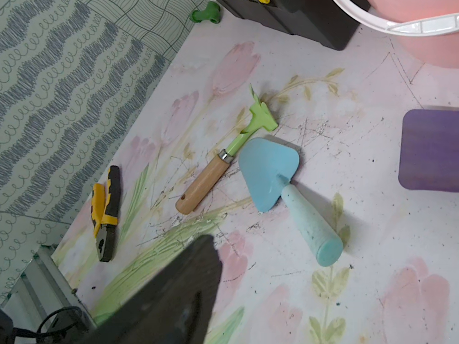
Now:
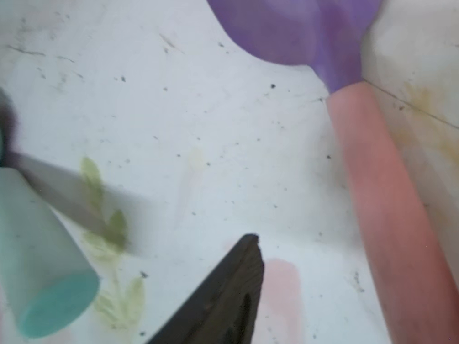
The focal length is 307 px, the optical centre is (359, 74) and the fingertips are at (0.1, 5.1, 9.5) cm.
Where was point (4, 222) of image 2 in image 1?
[305, 207]
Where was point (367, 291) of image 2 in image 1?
out of view
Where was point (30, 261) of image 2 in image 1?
[321, 226]
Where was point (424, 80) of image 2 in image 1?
out of view
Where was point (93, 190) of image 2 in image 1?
[336, 211]
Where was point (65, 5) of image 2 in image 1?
[352, 121]
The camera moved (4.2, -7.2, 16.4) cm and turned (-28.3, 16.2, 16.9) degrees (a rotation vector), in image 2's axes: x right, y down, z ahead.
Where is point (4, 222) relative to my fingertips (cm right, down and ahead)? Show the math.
Same point in image 1: (305, 207)
Lens distortion: small
With the camera's turn undone = (305, 207) rotated by (28.3, -16.2, -16.9) degrees = (238, 75)
Disparity in x = 238 - 4 = 234 px
Pixels from centre = 238 - 359 = -121 px
Depth = (focal length × move right - pixels from centre × move ahead) / disparity = (307 × 4.2 - (-121) × 16.4) / 234 = (1289.4 - (-1984.4)) / 234 = 3273.8 / 234 = 14.0 cm
Right of the camera ≈ -16.2 cm
Down from the camera ≈ 6.3 cm
Offset = (right, down, depth) - fingertips = (-16.2, 6.3, 14.0) - (0.1, 5.1, 9.5) = (-16.3, 1.2, 4.5) cm
Between the fingers? no
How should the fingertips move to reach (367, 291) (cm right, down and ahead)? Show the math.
Same point in image 1: out of view, so can't triangulate
Depth by eye ≈ 11.8 cm
Right of the camera ≈ 0.3 cm
Down from the camera ≈ 7.8 cm
Offset = (right, down, depth) - fingertips = (0.3, 7.8, 11.8) - (0.1, 5.1, 9.5) = (0.2, 2.7, 2.3) cm
Between the fingers? no
